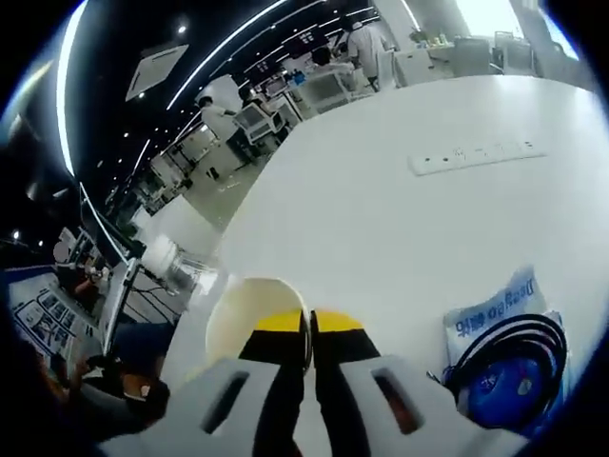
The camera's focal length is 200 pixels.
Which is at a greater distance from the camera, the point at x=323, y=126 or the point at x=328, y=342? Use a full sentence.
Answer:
Between the point at x=323, y=126 and the point at x=328, y=342, the object deeper in the scene is the point at x=323, y=126.
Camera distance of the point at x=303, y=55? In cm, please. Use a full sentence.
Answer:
The range from the camera to the point at x=303, y=55 is 214.7 centimeters.
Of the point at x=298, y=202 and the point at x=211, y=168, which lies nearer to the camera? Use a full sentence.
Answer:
In the comparison between the point at x=298, y=202 and the point at x=211, y=168, the closer to the camera is the point at x=298, y=202.
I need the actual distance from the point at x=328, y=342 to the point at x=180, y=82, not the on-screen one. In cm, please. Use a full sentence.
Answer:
Taking depth into account, the point at x=328, y=342 and the point at x=180, y=82 are 505.1 centimeters apart.
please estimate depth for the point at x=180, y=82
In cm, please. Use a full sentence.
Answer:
The photo places the point at x=180, y=82 at a depth of 286.3 centimeters.
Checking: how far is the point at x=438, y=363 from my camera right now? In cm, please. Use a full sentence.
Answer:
Measured from the camera, the point at x=438, y=363 is 11.5 centimeters away.
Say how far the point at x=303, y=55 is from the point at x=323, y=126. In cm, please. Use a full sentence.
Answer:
The point at x=303, y=55 and the point at x=323, y=126 sit about 255.9 centimeters from each other.
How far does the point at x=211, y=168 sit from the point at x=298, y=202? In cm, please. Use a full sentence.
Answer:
The distance of the point at x=298, y=202 from the point at x=211, y=168 is about 471.3 centimeters.
